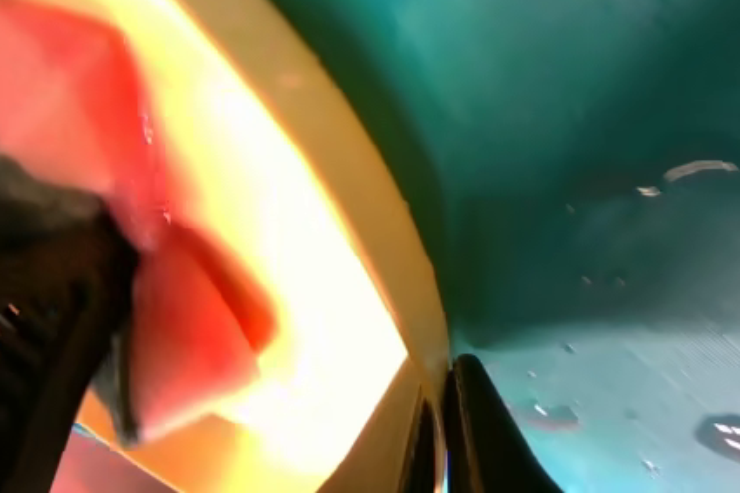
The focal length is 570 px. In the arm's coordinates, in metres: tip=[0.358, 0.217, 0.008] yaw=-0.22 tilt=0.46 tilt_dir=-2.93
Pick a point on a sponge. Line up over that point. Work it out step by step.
Sponge: pixel (44, 74)
Where the gripper would land: (464, 334)
Error right in the image ~ -0.072 m
Error up in the image ~ 0.043 m
Image right, in the arm's axes = (cos(yaw), sin(yaw)) = (cos(-0.22), sin(-0.22)) = (0.976, -0.218)
Image up, in the arm's axes = (-sin(yaw), cos(yaw)) = (0.218, 0.976)
Move = error right * image right + error up * image up = -0.072 * (0.976, -0.218) + 0.043 * (0.218, 0.976) = (-0.061, 0.058) m
Target = tip + move = (0.358, 0.217) + (-0.061, 0.058) = (0.297, 0.275) m
Distance to move = sqrt((-0.061)**2 + 0.058**2) = 0.084 m
Lined up already (within 0.02 m)? 0.084 >= 0.02, so no
